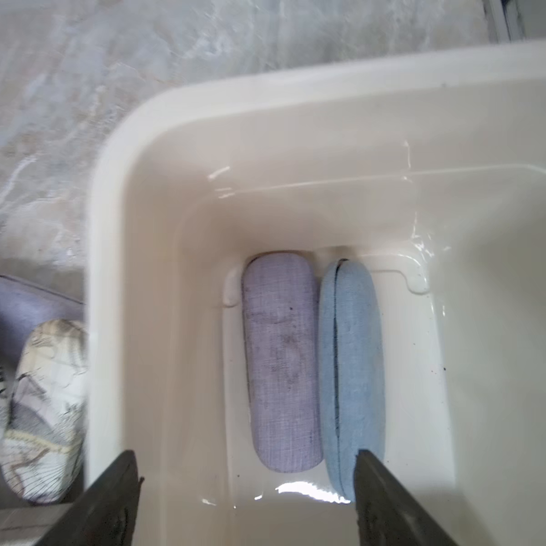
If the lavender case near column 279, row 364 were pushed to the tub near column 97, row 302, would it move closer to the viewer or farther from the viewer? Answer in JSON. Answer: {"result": "closer"}
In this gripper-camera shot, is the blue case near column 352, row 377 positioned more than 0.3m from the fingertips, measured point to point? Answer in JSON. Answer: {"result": false}
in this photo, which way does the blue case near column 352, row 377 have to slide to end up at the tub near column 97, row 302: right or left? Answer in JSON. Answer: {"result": "left"}
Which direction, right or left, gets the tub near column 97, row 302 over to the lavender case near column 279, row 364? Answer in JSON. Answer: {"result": "right"}
